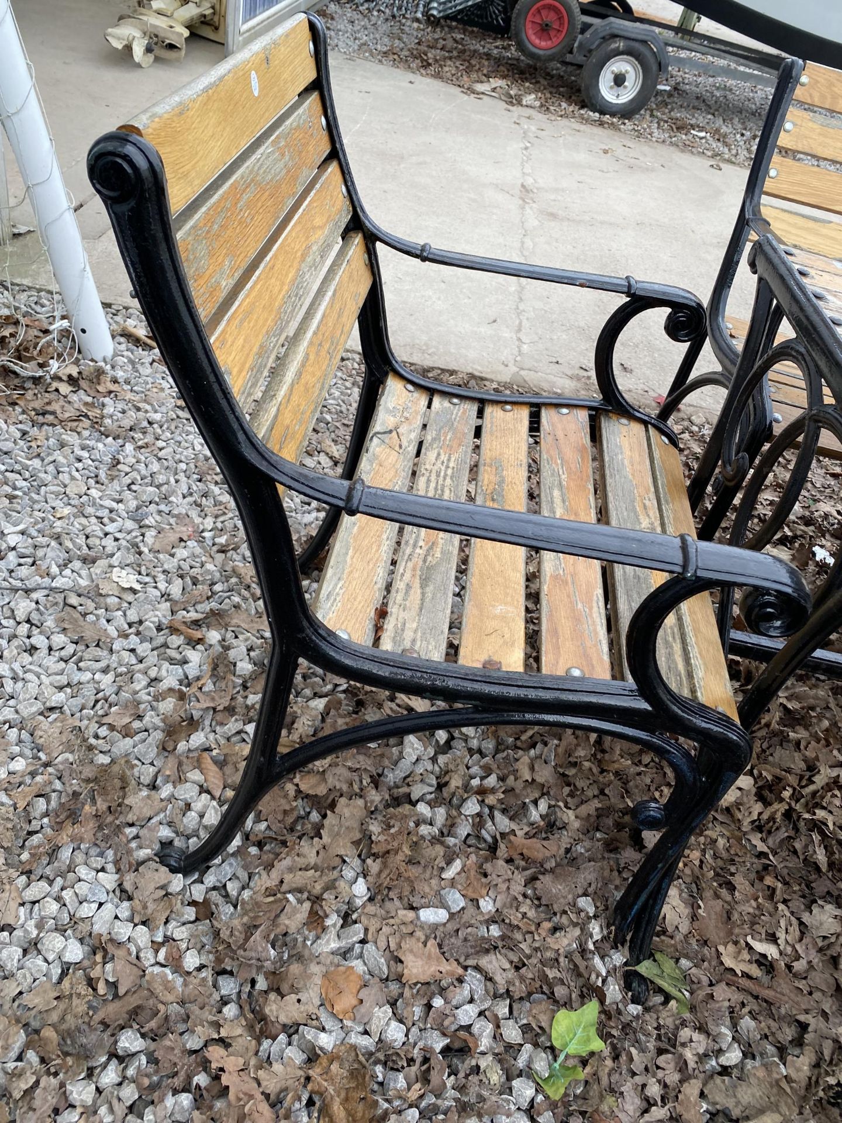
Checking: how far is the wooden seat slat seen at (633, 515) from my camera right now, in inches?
47.2 inches.
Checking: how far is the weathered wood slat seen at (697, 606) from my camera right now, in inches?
44.8 inches.
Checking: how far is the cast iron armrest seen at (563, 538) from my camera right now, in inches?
33.3 inches.
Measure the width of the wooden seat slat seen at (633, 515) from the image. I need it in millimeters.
Approximately 72 millimeters.
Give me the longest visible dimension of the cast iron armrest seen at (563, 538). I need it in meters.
0.469 meters end to end.
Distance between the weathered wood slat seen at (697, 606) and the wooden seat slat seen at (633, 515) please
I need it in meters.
About 0.131 meters, straight-line.
